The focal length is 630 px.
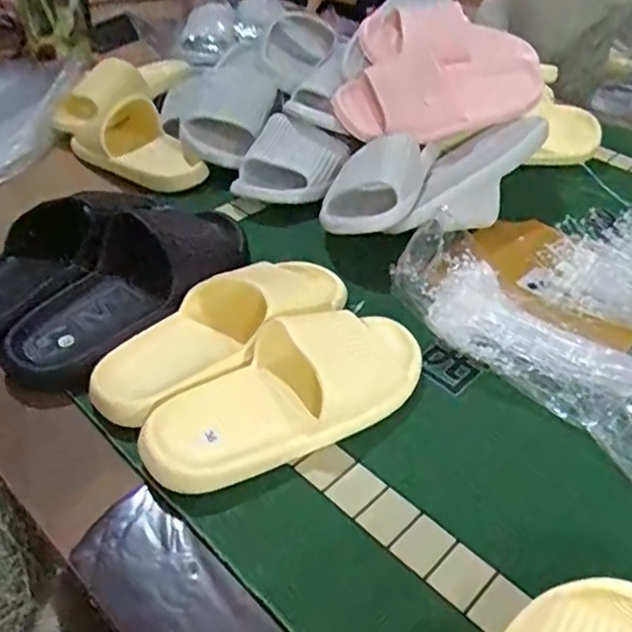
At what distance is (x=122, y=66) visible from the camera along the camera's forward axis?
102.7 cm

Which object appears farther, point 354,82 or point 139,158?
point 139,158

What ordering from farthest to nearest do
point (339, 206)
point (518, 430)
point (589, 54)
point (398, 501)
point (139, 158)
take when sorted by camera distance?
point (589, 54), point (139, 158), point (339, 206), point (518, 430), point (398, 501)

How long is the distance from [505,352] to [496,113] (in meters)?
0.409

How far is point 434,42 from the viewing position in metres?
0.789

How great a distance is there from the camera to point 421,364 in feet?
1.796

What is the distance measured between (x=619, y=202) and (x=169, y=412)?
0.614 m

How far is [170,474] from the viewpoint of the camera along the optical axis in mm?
443

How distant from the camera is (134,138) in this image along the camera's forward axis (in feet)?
3.425

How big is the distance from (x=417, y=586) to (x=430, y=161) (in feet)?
1.724

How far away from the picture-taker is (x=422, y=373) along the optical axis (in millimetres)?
553

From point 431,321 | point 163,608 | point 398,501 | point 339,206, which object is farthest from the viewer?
point 339,206

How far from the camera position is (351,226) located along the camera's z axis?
0.681 metres

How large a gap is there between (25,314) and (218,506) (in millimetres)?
262

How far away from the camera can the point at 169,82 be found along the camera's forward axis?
1.008 m

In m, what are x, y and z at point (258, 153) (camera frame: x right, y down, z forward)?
(-0.076, -0.217, 0.838)

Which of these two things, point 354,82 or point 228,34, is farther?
point 228,34

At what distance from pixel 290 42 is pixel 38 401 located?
79.6 centimetres

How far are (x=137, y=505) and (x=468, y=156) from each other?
1.841 ft

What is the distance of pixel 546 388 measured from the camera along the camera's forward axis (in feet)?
1.742

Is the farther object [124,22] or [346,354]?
[124,22]

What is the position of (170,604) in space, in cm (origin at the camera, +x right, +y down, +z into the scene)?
(-9.2, 18.1, 39.4)

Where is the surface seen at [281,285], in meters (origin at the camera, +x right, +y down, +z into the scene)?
(-0.032, -0.028, 0.576)
